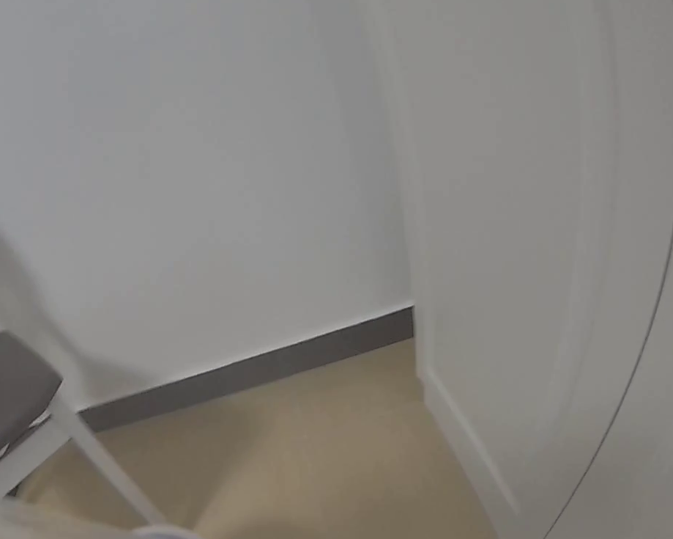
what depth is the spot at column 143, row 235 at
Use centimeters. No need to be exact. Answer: roughly 68 cm
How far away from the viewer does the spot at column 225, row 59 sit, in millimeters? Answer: roughly 624 mm
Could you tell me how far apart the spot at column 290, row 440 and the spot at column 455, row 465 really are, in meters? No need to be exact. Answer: roughly 0.33 m
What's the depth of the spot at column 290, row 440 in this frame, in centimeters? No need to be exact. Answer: roughly 74 cm
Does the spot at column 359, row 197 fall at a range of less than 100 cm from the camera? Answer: yes
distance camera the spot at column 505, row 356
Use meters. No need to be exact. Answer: roughly 0.43 m
